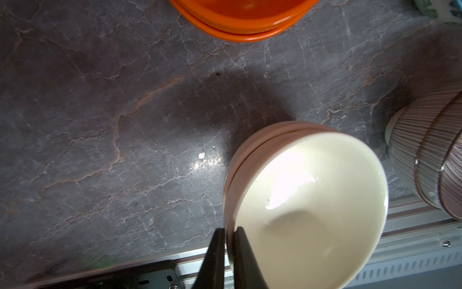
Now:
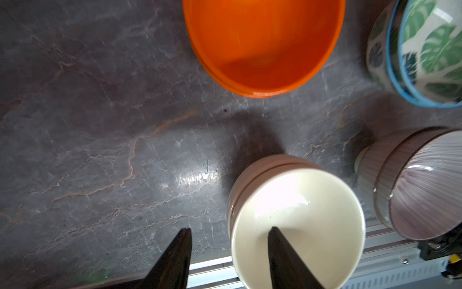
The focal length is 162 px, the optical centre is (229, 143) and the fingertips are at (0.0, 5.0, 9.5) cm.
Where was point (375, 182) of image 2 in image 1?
[417, 149]
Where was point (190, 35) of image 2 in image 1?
out of view
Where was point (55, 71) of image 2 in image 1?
[14, 41]
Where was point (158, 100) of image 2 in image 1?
[136, 67]
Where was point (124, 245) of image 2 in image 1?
[123, 231]
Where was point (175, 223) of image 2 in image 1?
[174, 207]
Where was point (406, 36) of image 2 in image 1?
out of view
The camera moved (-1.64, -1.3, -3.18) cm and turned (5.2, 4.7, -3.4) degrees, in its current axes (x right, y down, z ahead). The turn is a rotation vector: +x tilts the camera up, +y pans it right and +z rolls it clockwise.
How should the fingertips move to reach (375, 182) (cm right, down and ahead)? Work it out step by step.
Match in image 1: (417, 149)
Lens distortion: small
Corrected for the turn = (417, 149) rotated by (-5.2, -4.7, 3.4) degrees = (389, 173)
Shift in x = 389 - 375 = 14 px
Pixels from centre = 389 - 229 = 160 px
Depth = (focal length * move right - pixels from centre * move ahead) / shift = (162 * (-1.64) - 160 * (-3.18)) / 14 = (-265.68 - (-508.8)) / 14 = 243.12 / 14 = 17.4 cm
Right of the camera ≈ 15.7 cm
Down from the camera ≈ 3.9 cm
From the fingertips = (right, down, depth) - fingertips = (15.7, 3.9, 17.4) - (0.0, 5.0, 9.5) = (15.7, -1.1, 7.9) cm
Between the fingers? no
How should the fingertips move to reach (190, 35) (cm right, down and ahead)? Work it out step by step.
Match in image 1: out of view, so can't triangulate
Estimated depth ≈ 10.6 cm
Right of the camera ≈ -2.5 cm
Down from the camera ≈ -6.6 cm
From the fingertips = (right, down, depth) - fingertips = (-2.5, -6.6, 10.6) - (0.0, 5.0, 9.5) = (-2.5, -11.6, 1.1) cm
Between the fingers? no
